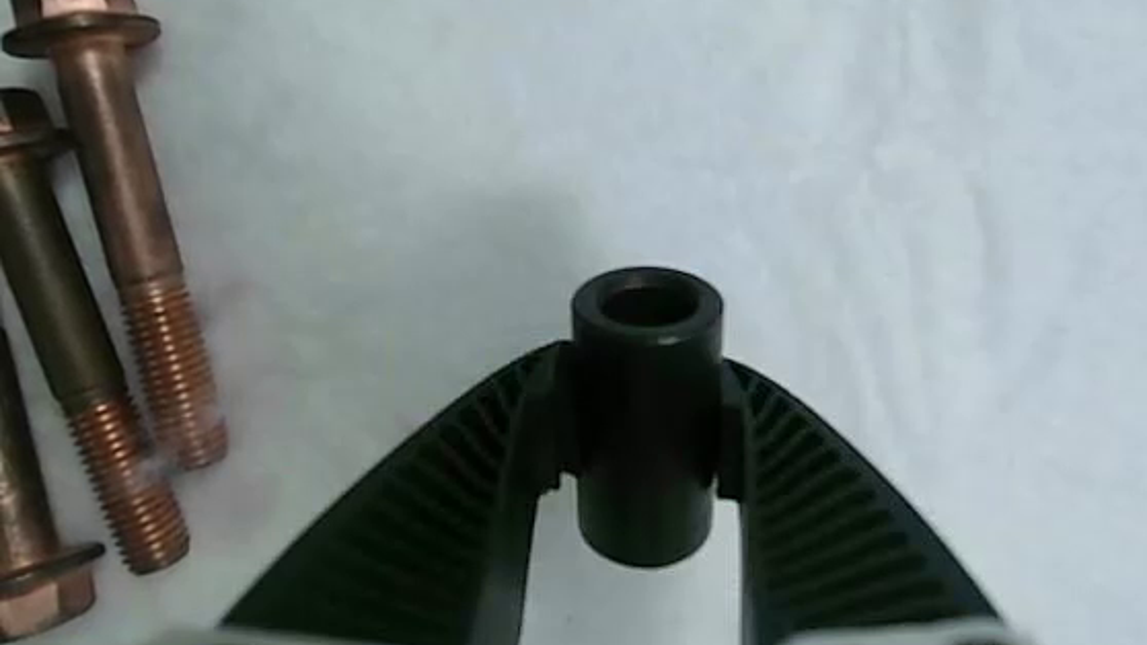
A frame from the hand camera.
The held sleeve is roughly 0.8 inches across.
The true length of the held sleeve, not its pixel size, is 1.7 inches.
